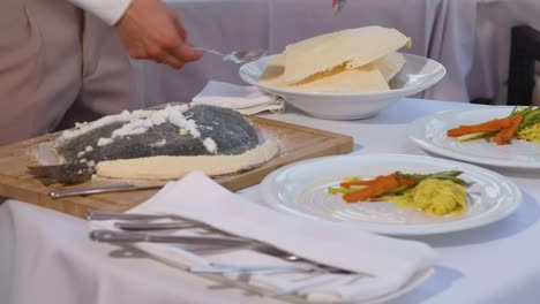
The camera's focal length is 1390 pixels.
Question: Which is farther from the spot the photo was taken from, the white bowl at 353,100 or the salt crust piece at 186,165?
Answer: white bowl

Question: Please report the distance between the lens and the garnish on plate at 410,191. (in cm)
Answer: 150.4

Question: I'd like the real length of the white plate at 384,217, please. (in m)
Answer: 0.280

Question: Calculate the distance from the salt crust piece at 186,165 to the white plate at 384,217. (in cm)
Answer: 26.7

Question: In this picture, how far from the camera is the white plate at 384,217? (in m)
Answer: 1.457

